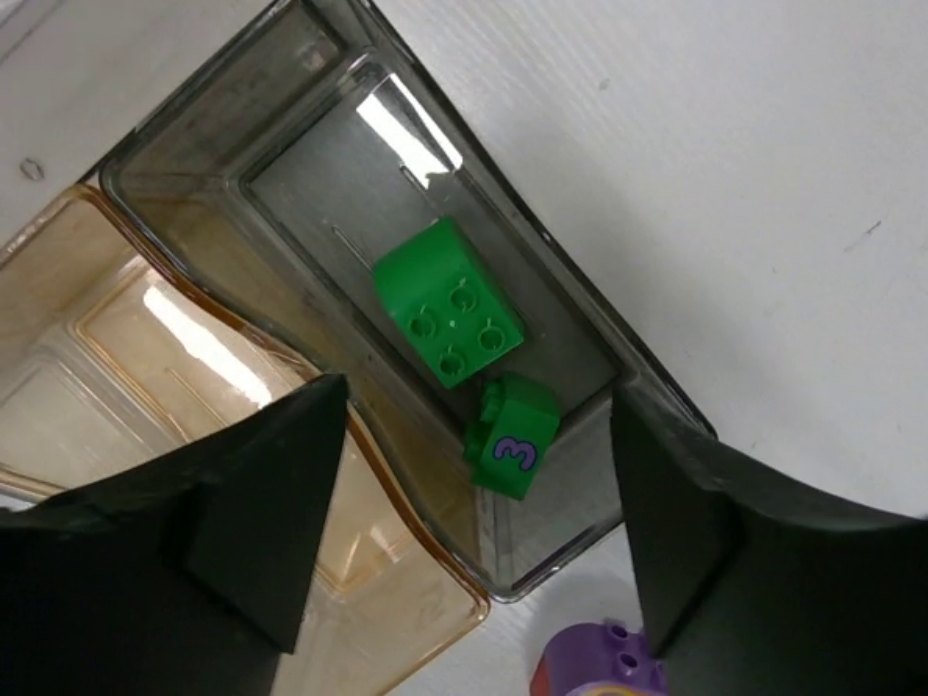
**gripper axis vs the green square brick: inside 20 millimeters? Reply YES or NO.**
NO

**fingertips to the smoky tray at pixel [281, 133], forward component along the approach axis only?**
97 millimeters

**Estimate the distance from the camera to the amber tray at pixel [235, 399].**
227 millimeters

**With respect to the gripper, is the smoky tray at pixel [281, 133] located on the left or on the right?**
left

